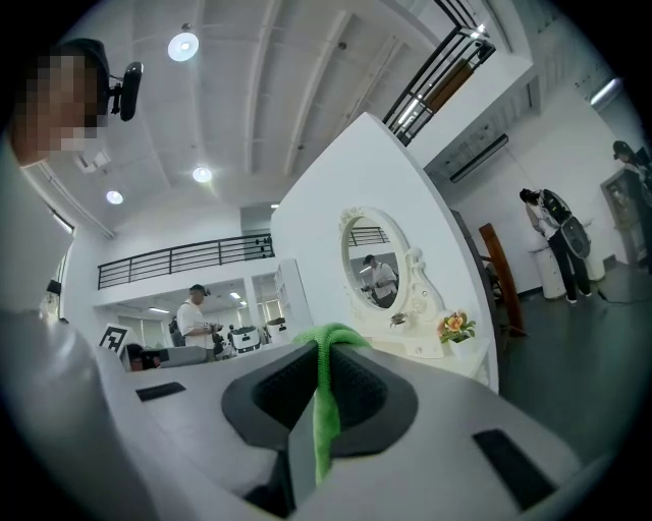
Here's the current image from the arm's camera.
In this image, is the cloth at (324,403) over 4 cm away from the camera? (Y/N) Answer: Y
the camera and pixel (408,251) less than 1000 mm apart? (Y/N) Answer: Y
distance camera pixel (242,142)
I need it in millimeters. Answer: 3846 mm
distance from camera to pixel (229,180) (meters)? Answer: 4.873 m
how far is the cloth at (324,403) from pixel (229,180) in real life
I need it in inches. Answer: 270.6 in
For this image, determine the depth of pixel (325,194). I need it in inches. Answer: 49.3 in
